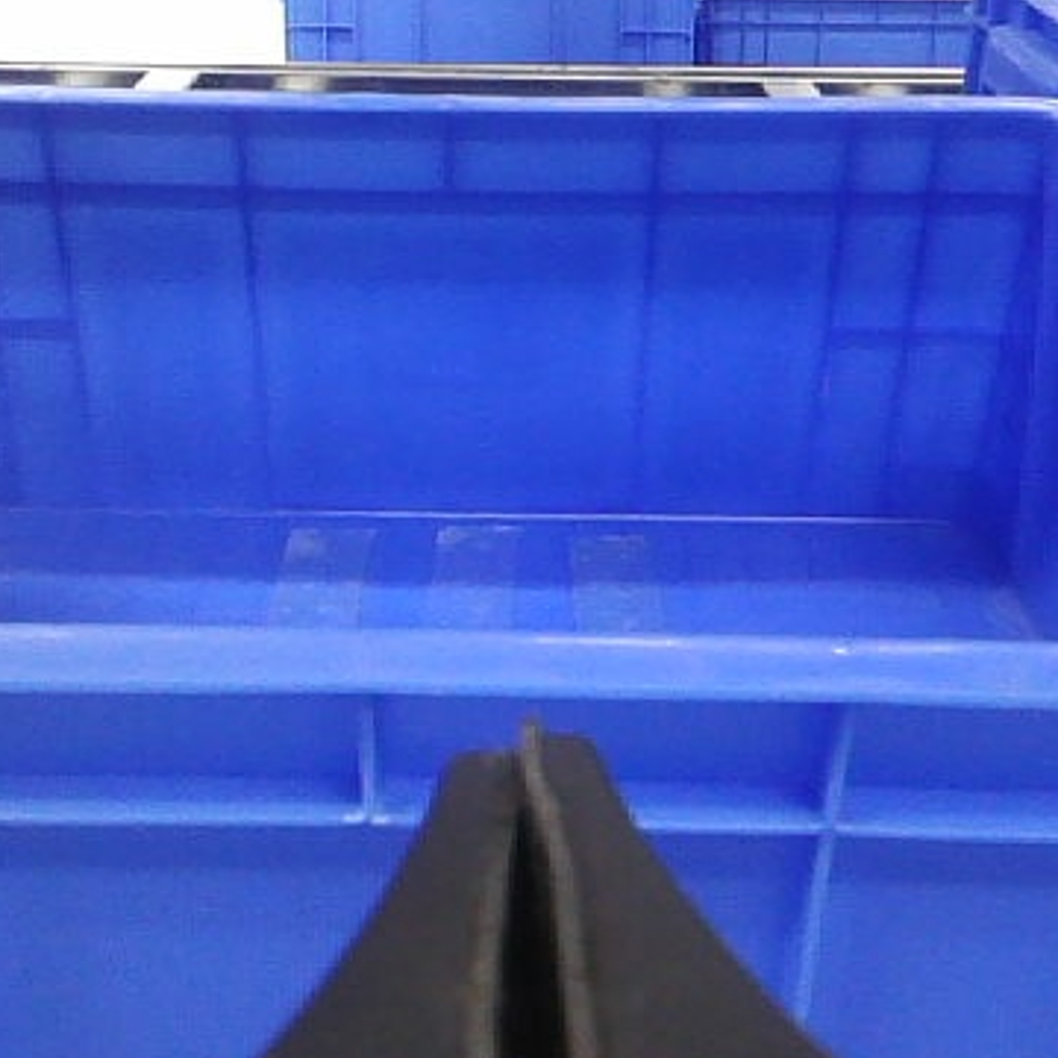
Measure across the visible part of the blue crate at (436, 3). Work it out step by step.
Real size ≈ 38.4 cm
Opposite edges: (285, 2), (694, 7)
Apparent size = √((694 − 285)² + (7 − 2)²) = 409 px
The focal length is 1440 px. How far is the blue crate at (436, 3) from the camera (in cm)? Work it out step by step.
Distance from the camera = focal length × real size / apparent size = 1440 × 38.4 / 409 = 135.2 cm
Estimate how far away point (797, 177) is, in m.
0.471
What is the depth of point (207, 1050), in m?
0.240
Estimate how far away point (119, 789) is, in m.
0.212
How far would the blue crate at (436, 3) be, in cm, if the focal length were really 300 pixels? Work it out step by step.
Distance from the camera = focal length × real size / apparent size = 300 × 38.4 / 409 = 28.2 cm
